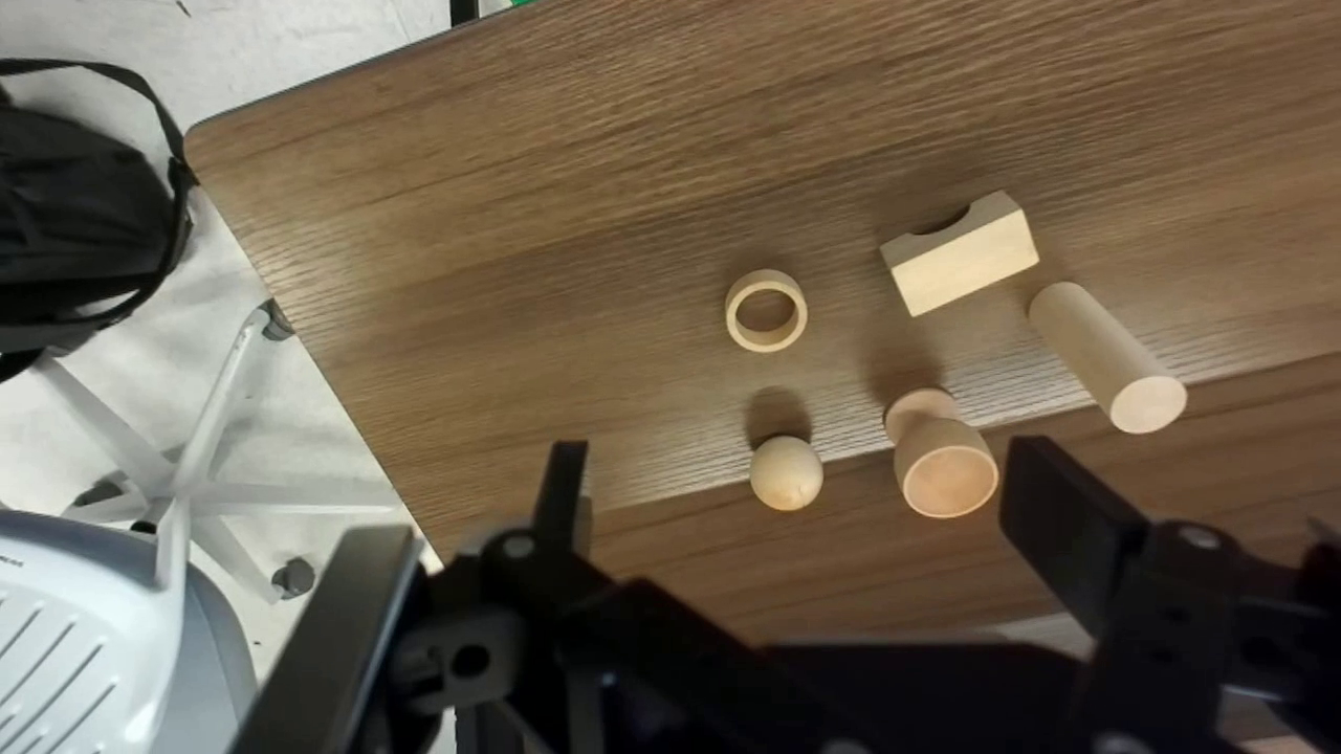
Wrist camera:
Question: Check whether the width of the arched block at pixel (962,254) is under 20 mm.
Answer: no

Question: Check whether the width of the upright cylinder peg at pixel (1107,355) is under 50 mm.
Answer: yes

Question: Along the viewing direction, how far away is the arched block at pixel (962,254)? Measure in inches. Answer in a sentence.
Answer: Seen from the camera, the arched block at pixel (962,254) lies at a depth of 13.9 in.

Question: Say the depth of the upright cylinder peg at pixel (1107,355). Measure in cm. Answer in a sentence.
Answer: From the lens, the upright cylinder peg at pixel (1107,355) is about 33.4 cm away.

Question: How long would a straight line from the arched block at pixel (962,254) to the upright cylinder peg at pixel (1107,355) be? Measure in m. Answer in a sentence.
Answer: Measured point to point, the arched block at pixel (962,254) and the upright cylinder peg at pixel (1107,355) are 0.076 m apart.

